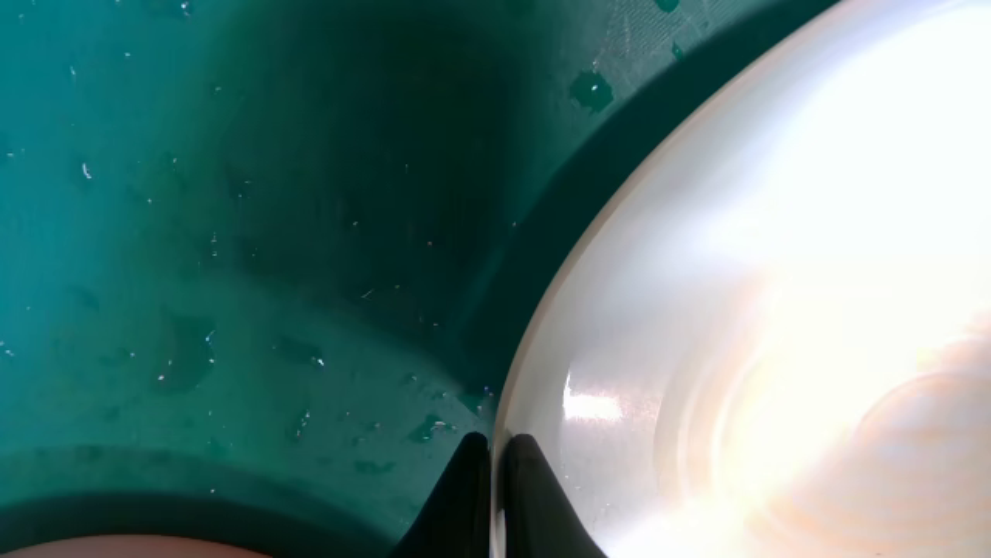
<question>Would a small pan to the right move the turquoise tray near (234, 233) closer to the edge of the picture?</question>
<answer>Yes.</answer>
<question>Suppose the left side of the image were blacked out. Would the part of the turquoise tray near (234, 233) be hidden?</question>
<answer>Yes.</answer>
